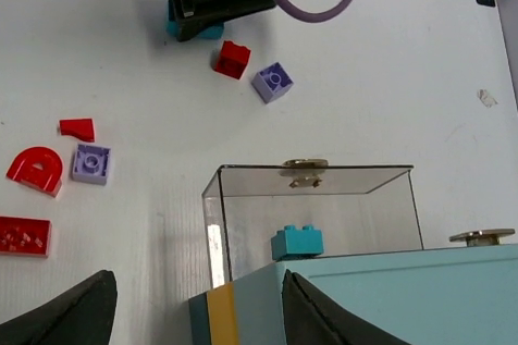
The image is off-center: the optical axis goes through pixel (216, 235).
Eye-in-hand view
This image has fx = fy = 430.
Query: Could you estimate the x, y, z coordinates of the red arch relative to the camera? I'd like them in cm, and the axes are x right, y down, z forward.
Result: (-17.1, -6.3, 40.1)
Query: With axes x right, y down, z forward, give the vector in cm that goes from the camera to the red wedge.
Result: (-13.7, -10.3, 41.9)
